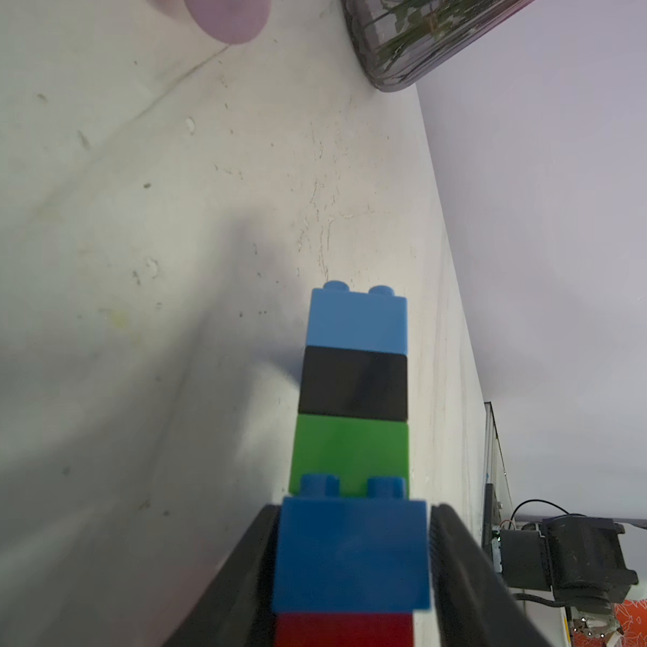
The dark blue bar at pixel column 351, row 553 sits 2cm from the gripper's fingertips.
